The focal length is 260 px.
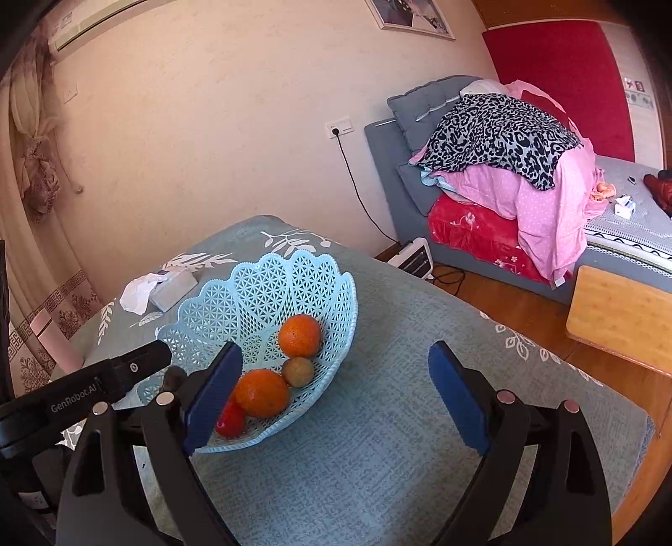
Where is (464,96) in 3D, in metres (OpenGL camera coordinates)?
(0.841, 1.144, -1.202)

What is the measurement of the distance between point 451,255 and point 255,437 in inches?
56.41

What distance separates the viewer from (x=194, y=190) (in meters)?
1.032

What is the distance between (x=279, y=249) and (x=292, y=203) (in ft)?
3.085

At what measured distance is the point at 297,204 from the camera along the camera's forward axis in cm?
131.8

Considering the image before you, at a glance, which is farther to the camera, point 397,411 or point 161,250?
point 161,250

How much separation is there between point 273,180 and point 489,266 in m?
1.187

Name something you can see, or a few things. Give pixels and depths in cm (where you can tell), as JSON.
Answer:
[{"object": "small heater", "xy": [414, 256], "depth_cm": 133.7}, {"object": "pink flask", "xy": [55, 340]}, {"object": "basket", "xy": [269, 290], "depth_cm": 28.2}]

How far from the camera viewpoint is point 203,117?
938 millimetres

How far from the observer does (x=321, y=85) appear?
1.172m

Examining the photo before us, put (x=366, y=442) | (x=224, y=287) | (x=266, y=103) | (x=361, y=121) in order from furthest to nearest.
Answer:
(x=361, y=121) > (x=266, y=103) > (x=224, y=287) > (x=366, y=442)

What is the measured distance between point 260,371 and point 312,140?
4.409 ft

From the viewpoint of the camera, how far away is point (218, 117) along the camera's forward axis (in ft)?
3.203

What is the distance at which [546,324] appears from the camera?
0.836m

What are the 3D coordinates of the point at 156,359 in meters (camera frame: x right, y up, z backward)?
(-0.113, -0.054, -0.131)

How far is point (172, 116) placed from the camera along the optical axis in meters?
0.857

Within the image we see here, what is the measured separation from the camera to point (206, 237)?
3.675 feet

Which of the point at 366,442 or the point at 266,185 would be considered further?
the point at 266,185
